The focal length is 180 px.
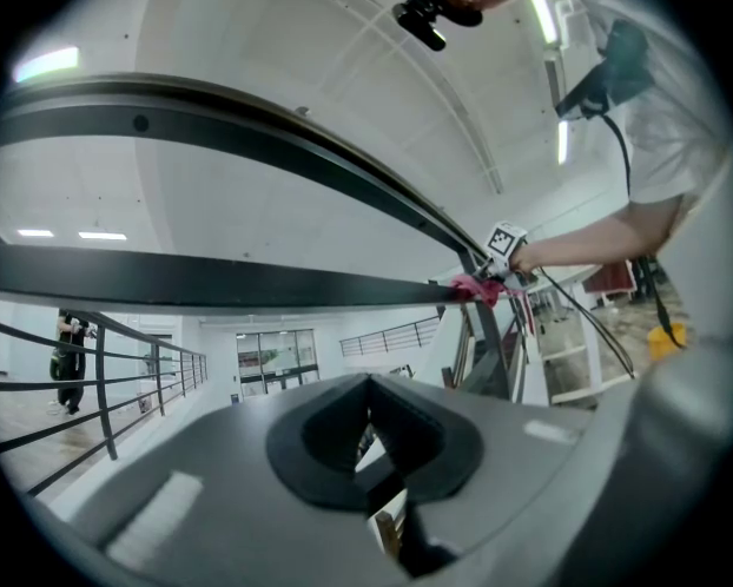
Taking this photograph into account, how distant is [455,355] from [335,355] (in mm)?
5668

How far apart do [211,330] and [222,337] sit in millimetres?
438

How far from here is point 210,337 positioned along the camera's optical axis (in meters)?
4.721

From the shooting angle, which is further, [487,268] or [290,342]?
[290,342]

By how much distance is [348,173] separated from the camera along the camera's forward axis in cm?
21.8

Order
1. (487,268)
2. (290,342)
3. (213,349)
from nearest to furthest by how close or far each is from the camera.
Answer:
(487,268) → (213,349) → (290,342)

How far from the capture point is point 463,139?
2.119m

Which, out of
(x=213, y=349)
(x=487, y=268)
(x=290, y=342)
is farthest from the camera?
(x=290, y=342)

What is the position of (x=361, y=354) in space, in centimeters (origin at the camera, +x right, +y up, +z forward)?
(-20.6, -244.4, 693.9)

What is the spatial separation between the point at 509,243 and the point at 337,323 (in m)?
8.283

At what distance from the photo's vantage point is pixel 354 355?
720.8 cm

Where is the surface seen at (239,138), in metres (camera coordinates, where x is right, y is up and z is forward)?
(-0.137, 0.167, 0.126)

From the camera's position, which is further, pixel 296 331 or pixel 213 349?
pixel 296 331

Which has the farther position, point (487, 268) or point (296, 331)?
point (296, 331)

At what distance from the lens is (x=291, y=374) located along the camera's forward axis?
6.440 metres

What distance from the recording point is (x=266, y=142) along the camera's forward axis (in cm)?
14.3

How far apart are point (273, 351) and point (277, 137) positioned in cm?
747.4

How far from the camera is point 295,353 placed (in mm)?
6855

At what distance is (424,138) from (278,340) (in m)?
7.575

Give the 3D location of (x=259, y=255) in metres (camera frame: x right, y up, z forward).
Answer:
(-2.323, 0.823, 3.455)

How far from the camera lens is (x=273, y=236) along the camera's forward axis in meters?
3.075

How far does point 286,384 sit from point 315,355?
5.588 feet

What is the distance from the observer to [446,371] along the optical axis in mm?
2781
